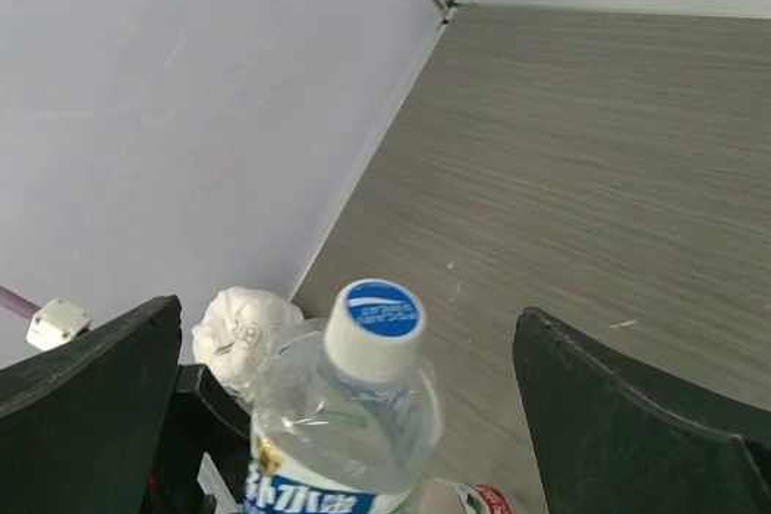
If someone blew on the white cloth near <242, 321> from the side facing away from the middle of the photo, which way would it drift in the image, right or left?
Answer:
Right
Scanning the photo from its right edge to its left, does the centre come after or before the white cloth near <242, 321>?
Answer:
Before
